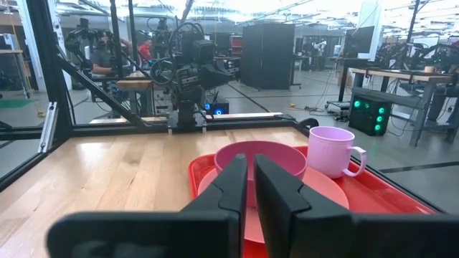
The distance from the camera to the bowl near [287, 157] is 17 inches.
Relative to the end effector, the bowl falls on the right.
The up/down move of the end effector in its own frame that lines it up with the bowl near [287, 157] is 6 inches down.
